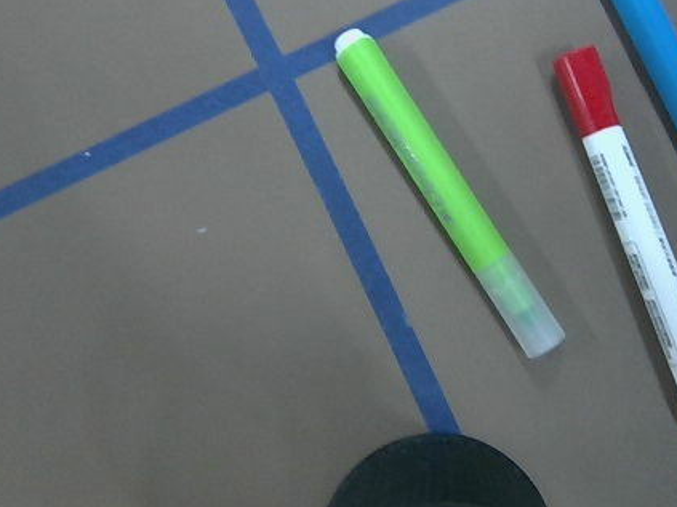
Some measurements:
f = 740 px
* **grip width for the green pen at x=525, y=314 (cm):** 1.5
